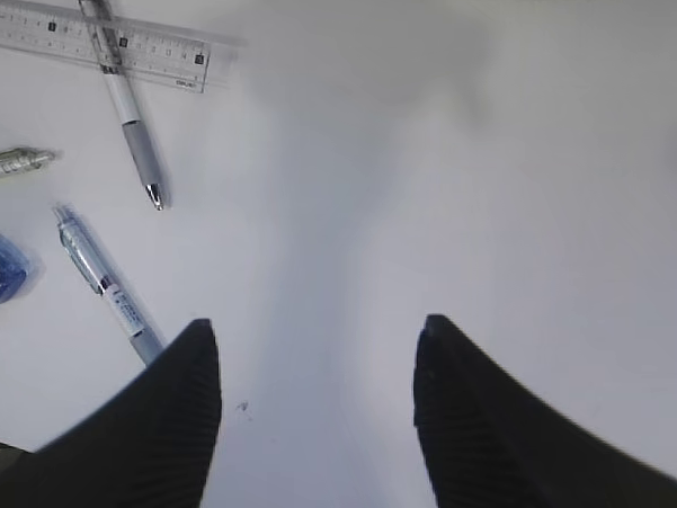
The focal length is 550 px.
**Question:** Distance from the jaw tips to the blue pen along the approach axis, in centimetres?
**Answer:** 21.1

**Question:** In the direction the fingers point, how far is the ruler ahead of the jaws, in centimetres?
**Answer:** 23.8

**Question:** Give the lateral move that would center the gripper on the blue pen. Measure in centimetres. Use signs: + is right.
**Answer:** -14.2

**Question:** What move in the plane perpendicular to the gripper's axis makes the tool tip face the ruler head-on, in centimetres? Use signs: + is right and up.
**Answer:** -8.5, 2.4

